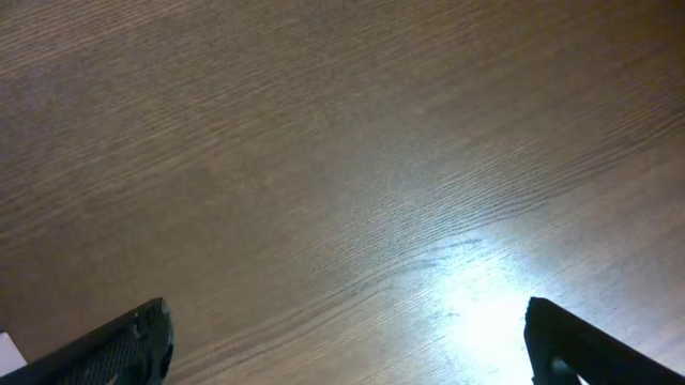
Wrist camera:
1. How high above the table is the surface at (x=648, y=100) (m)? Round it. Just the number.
0.00
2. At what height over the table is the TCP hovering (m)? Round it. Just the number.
0.19
